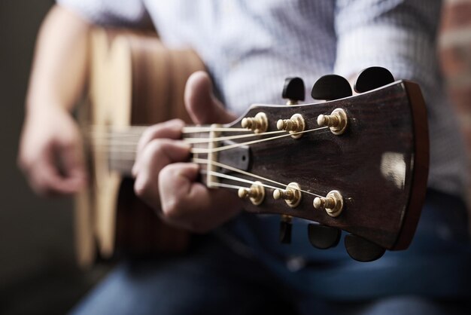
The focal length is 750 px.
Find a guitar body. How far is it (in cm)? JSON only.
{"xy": [120, 106], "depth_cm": 130.1}
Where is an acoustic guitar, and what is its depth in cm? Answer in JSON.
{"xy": [314, 160], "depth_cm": 77.1}
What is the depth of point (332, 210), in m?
0.743
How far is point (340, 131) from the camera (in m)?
0.735
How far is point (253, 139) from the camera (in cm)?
84.6
